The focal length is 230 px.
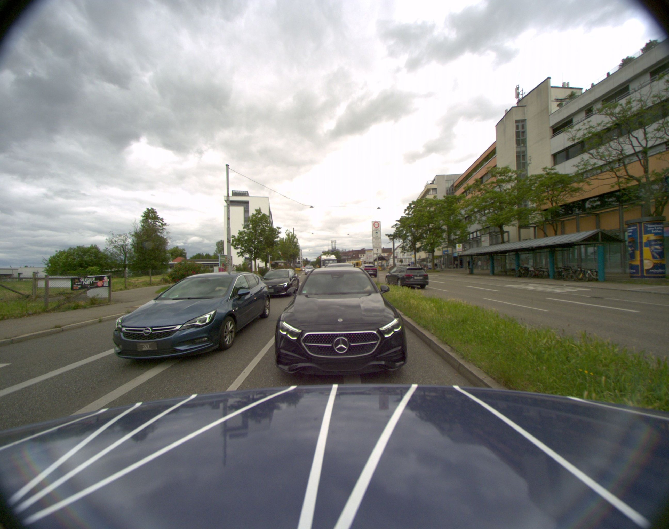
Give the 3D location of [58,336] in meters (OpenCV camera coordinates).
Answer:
(-7.26, 1.82, 6.15)

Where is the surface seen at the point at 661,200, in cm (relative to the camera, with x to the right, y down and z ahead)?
(2333, -479, 1682)

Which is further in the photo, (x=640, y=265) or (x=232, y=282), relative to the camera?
(x=640, y=265)

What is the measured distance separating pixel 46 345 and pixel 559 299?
18439 millimetres

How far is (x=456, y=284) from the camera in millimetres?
18932

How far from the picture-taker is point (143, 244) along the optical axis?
45800 millimetres

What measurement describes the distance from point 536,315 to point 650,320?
2.96 meters

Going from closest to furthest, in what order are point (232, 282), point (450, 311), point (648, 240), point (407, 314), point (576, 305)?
1. point (232, 282)
2. point (450, 311)
3. point (407, 314)
4. point (576, 305)
5. point (648, 240)

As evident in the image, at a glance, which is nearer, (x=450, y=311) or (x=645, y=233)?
(x=450, y=311)

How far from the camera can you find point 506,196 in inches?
1113

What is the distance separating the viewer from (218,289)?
22.7 ft

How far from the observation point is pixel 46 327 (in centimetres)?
677

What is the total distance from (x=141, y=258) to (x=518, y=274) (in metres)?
60.6

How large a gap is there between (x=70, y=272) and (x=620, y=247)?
2696 inches

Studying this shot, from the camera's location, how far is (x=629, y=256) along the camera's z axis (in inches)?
612

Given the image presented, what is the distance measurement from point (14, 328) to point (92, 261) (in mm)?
43679

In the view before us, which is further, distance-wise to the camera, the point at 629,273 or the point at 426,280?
the point at 629,273

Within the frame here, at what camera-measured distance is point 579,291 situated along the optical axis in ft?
46.4

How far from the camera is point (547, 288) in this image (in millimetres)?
15722

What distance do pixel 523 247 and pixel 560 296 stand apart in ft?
33.9

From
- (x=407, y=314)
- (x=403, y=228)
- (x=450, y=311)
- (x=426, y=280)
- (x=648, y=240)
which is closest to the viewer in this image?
(x=450, y=311)

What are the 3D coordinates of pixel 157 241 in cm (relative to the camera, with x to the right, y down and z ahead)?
(-3561, -501, 4682)

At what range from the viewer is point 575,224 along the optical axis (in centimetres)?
2664
